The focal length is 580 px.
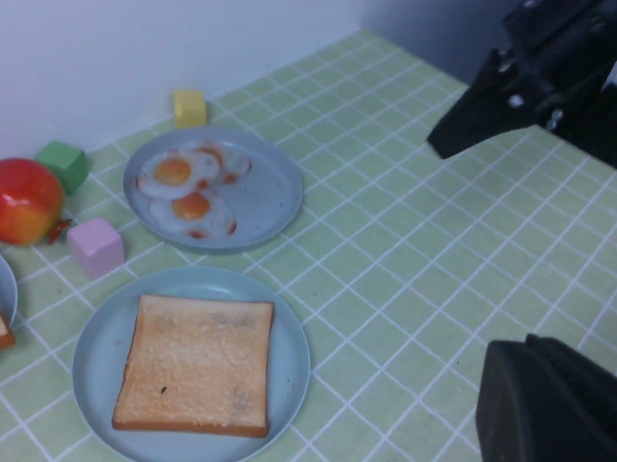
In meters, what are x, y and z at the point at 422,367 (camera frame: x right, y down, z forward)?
(0.099, 0.119, 0.505)

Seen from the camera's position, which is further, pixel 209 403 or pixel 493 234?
pixel 493 234

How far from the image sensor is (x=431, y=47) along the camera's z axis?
1.160 m

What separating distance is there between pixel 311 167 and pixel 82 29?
27.8cm

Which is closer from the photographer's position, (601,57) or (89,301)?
(601,57)

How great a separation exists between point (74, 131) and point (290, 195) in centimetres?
23.6

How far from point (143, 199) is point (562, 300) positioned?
1.427 feet

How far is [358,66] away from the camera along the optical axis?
2.807ft

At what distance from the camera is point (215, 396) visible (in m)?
0.431

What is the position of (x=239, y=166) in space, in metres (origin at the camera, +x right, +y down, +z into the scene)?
(-0.077, -0.072, 0.648)

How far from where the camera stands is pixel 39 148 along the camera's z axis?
1.925 feet

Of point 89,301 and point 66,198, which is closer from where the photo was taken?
point 89,301

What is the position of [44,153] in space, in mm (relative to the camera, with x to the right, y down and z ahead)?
(-260, -77, 570)

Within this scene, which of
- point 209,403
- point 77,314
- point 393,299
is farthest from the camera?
point 393,299

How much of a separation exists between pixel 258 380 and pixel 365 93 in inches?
19.22

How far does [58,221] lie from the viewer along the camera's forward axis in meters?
0.534

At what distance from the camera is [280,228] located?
0.578m

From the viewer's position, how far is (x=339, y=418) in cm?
45.8

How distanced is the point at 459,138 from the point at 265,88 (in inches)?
16.61

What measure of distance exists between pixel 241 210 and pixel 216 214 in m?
0.029

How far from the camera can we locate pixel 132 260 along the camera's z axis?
0.539m

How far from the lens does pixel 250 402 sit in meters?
0.432

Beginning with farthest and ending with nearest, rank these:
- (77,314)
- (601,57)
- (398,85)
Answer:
(398,85) > (77,314) > (601,57)
